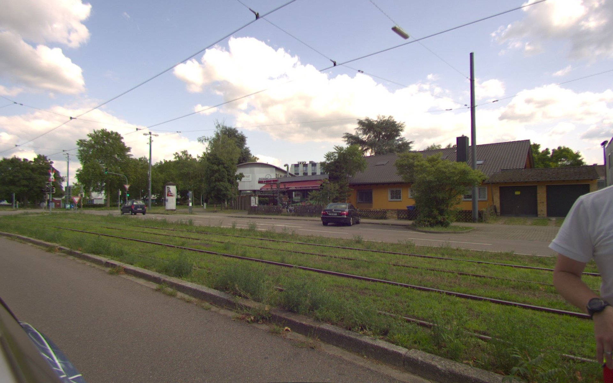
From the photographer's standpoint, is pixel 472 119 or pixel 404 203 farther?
pixel 404 203

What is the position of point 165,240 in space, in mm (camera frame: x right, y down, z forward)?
(-5103, 1835, 11903)

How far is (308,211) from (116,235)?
59.9 ft

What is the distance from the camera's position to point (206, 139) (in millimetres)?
49411

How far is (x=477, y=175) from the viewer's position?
1726 centimetres

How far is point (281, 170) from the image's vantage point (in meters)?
71.2

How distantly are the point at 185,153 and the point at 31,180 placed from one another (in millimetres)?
38065

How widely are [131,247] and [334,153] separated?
26176 mm

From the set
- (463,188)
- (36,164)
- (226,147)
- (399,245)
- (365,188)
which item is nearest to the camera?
(399,245)

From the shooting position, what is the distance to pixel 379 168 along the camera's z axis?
37.7m

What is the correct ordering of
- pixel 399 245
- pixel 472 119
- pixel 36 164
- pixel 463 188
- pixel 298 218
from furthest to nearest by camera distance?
1. pixel 36 164
2. pixel 298 218
3. pixel 472 119
4. pixel 463 188
5. pixel 399 245

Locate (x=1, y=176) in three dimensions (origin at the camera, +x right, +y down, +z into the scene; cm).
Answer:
(-6915, -301, 7334)

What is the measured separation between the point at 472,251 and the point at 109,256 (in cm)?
927

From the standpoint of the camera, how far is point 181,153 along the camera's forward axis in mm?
70822

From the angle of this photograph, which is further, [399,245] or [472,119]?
[472,119]

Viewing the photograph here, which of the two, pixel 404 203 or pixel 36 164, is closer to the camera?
pixel 404 203

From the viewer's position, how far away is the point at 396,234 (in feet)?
50.1

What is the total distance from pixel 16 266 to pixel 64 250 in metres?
1.19

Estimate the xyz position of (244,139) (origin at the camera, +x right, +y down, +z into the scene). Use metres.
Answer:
(-13.61, -11.71, 75.31)

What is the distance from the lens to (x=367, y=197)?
3999 cm

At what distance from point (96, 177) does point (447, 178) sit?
248ft

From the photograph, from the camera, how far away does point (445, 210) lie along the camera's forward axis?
17939mm

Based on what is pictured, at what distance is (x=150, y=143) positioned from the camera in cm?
4409
